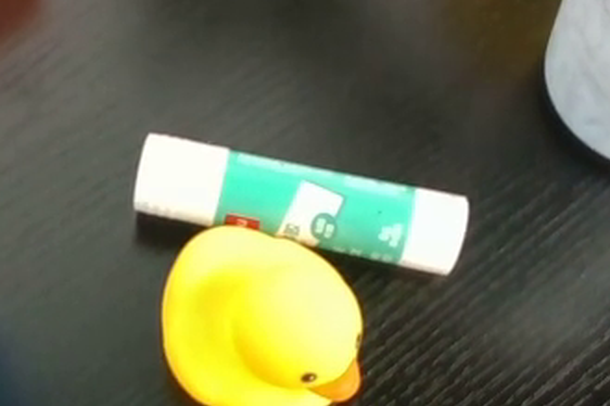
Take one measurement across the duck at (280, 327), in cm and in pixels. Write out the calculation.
True size ~ 5.0 cm
Opposite edges: (162, 327), (362, 327)
Size in pixels = 362 - 162 = 200 px
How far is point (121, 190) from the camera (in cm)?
30.7
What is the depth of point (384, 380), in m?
0.286
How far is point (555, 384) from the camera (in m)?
0.286
